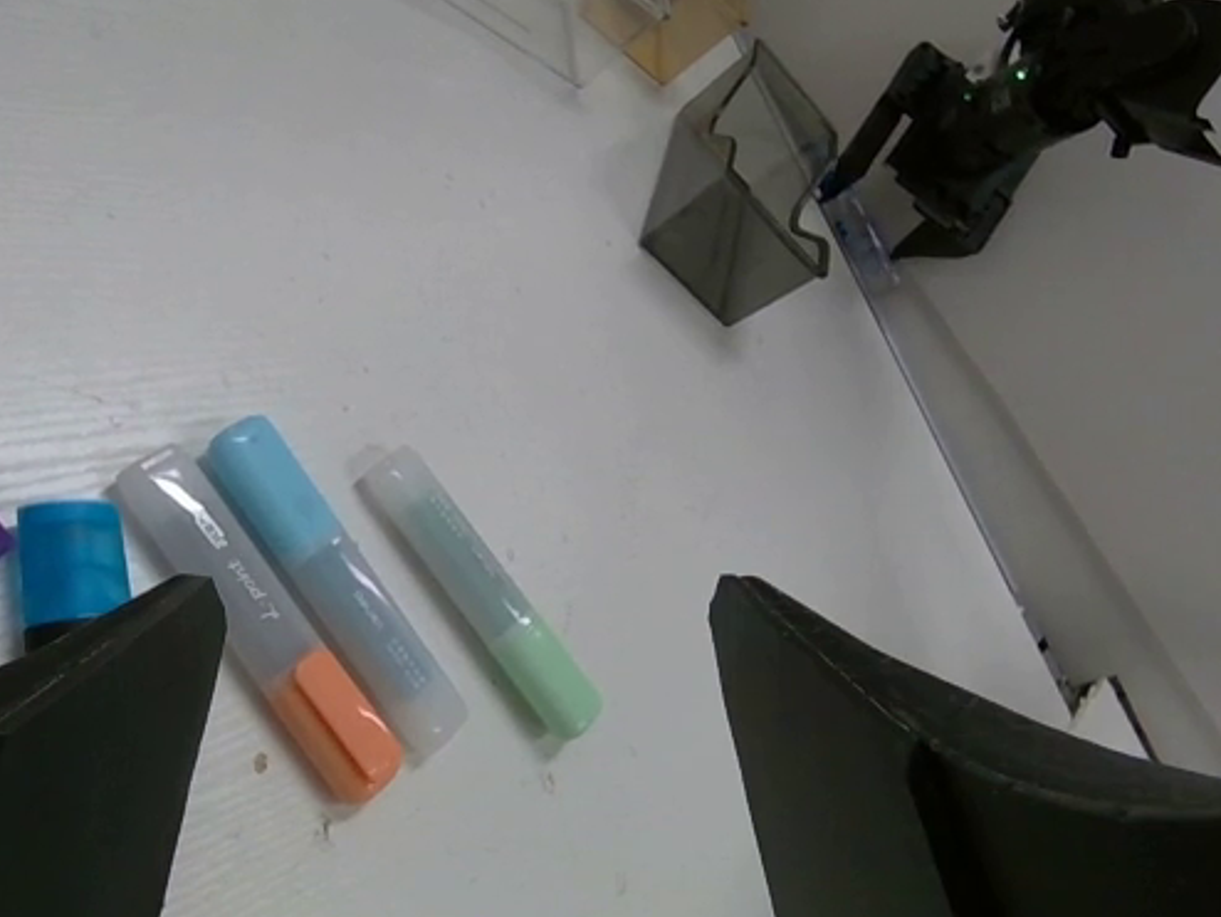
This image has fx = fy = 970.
how big is the blue cap near <255, 468> lengthwise
Give it in inches.
1.8 inches.
To grasp the blue cap near <255, 468>, what opening width is needed? Give it in inches.
0.9 inches.
Depth estimate for the blue cap near <255, 468>, please. Give it in inches.
11.4 inches.
Along the viewing direction, how far away is the orange-ended marker? Give it in inches.
10.8 inches.
